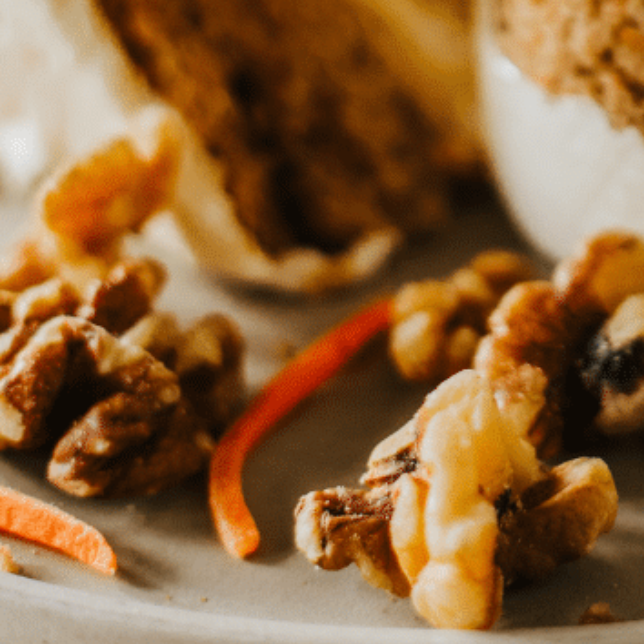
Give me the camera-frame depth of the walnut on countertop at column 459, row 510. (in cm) about 35.3 centimetres
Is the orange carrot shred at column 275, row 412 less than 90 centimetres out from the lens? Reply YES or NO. YES
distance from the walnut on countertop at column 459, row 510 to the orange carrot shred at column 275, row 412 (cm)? about 4.6 centimetres
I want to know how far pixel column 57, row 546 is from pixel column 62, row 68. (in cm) about 7.0 centimetres
